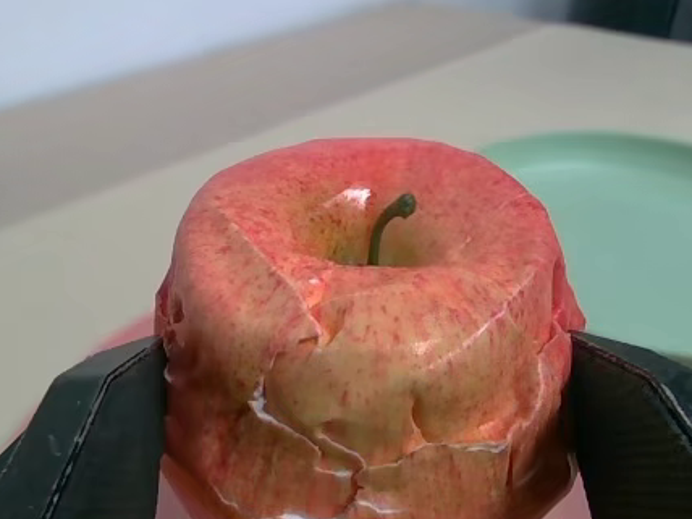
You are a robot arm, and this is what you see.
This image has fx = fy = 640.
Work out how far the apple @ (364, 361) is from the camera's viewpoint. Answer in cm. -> Roughly 7.4 centimeters.
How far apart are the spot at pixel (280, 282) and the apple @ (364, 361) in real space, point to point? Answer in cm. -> They're about 1.7 centimeters apart.
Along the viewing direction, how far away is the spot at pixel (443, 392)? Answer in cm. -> It's 7.5 centimeters away.
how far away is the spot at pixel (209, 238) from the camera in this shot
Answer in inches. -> About 3.6 inches.
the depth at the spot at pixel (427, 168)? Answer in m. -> Somewhere near 0.113 meters.
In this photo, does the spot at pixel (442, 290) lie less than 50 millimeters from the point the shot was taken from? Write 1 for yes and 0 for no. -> 0
